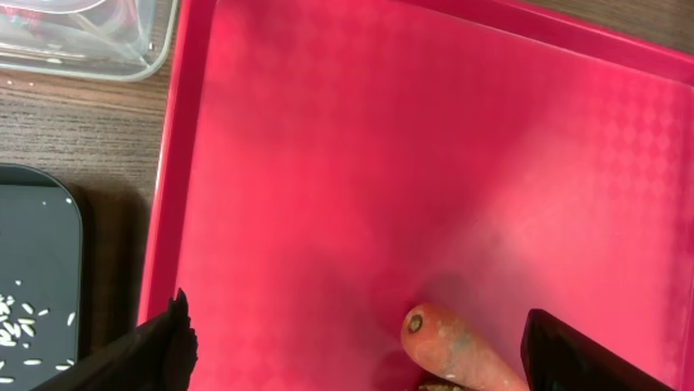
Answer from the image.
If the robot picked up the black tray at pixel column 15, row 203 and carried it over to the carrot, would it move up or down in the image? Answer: down
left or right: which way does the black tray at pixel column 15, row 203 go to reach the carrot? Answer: right
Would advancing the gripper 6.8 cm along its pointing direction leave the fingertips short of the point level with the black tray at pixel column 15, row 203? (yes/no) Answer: yes
